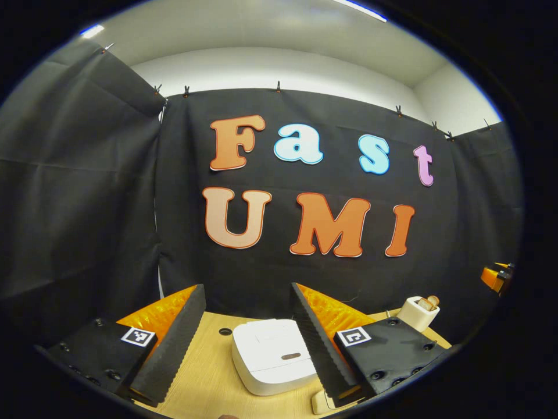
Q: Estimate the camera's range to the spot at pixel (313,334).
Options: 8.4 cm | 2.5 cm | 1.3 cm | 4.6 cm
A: 8.4 cm
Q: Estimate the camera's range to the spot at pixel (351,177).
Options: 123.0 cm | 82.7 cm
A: 82.7 cm
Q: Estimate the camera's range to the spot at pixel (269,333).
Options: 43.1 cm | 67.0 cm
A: 43.1 cm
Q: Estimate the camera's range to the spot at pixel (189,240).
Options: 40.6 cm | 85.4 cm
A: 85.4 cm
